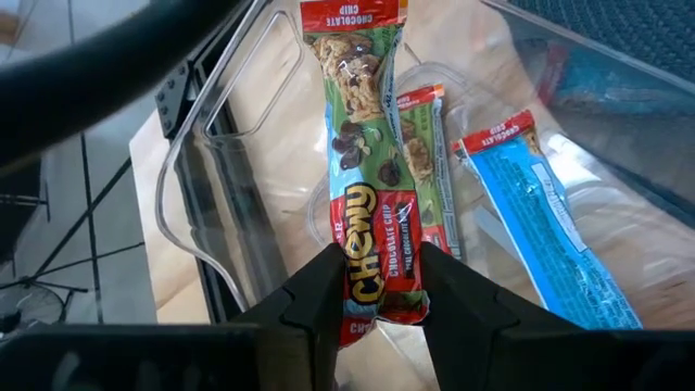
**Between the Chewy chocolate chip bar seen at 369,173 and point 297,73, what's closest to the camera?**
The Chewy chocolate chip bar seen at 369,173 is in front.

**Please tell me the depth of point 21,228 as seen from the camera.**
Roughly 3254 mm from the viewpoint.

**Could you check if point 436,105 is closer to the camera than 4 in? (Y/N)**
N

